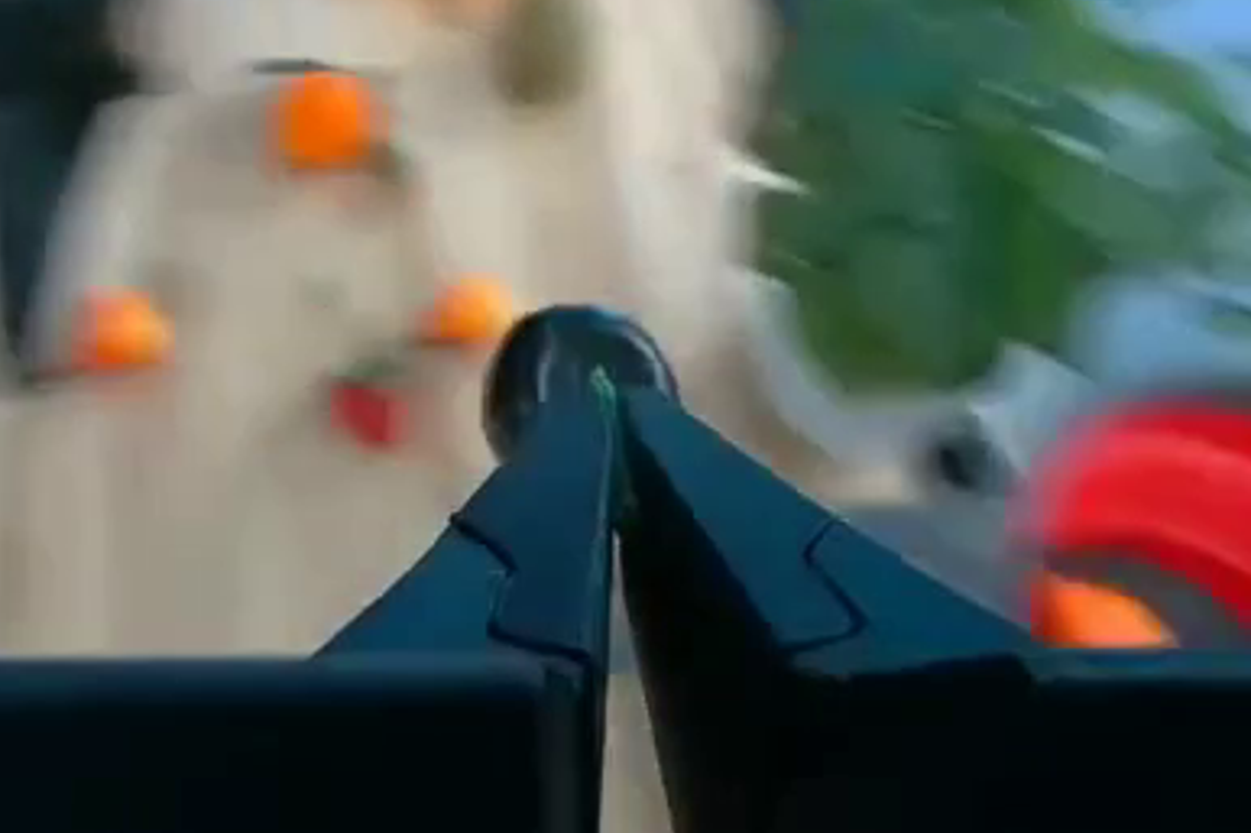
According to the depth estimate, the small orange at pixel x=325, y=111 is 18.7 inches from the camera.
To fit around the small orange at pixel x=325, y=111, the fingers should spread 1.8 inches.
